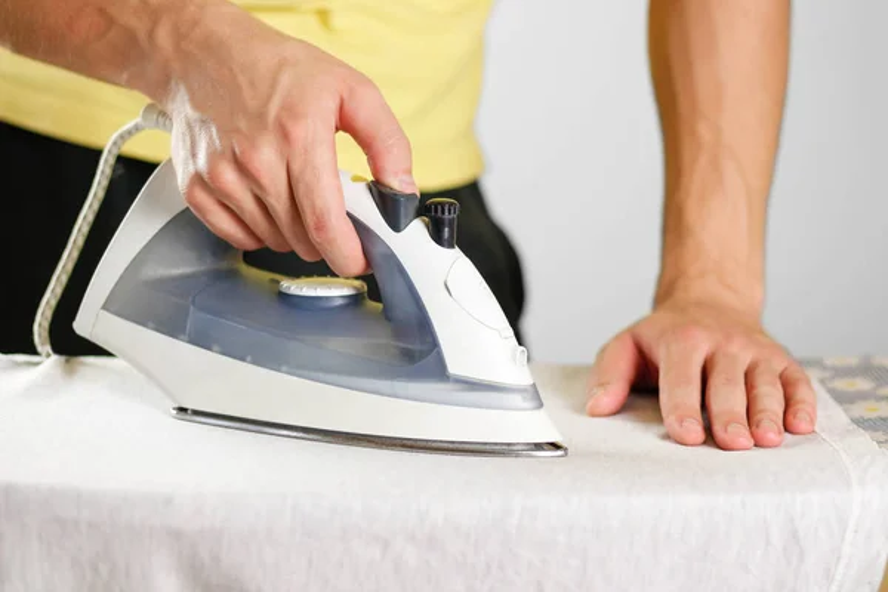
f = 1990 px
### I'd like the distance from the camera to the steam iron near <320, 330>. Measure in millimeters. Roughly is fine.
1105 millimetres

### I'd like to know which is nearer the camera: the spot at pixel <3, 216> or the iron soleplate.
the iron soleplate

### How far back from the lens is the white power cord in millimeters? Roughly is fine.
1156 millimetres

### What is the distance between the camera and the spot at pixel <773, 102> in millimeters? Roughly is fine.
1290 millimetres

